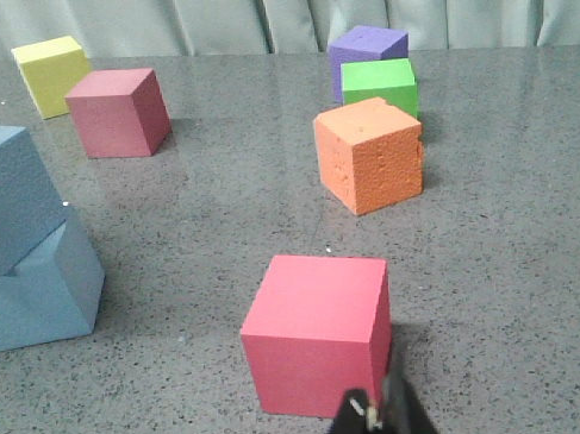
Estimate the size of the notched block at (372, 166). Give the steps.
True size ≈ 8.7 cm
Edges: (364, 100), (378, 209)
Apparent size = √((378 − 364)² + (209 − 100)²) = 110 px
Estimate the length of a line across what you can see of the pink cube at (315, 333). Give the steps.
True size ≈ 8.2 cm
Edges: (313, 415), (318, 257)
Apparent size = √((318 − 313)² + (415 − 257)²) = 158 px
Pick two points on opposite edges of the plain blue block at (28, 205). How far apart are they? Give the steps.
True size ≈ 6.6 cm
Edges: (28, 133), (28, 252)
Apparent size = 252 − 133 = 119 px
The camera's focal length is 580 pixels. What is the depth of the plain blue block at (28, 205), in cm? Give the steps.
Distance = focal length × true size ÷ apparent size = 580 × 6.6 ÷ 119 = 32.2 cm
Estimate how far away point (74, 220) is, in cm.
37.1
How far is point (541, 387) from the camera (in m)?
0.312
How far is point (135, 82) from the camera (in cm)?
52.4
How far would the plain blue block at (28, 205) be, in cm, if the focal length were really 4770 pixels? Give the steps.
Distance = focal length × true size ÷ apparent size = 4770 × 6.6 ÷ 119 = 264.6 cm
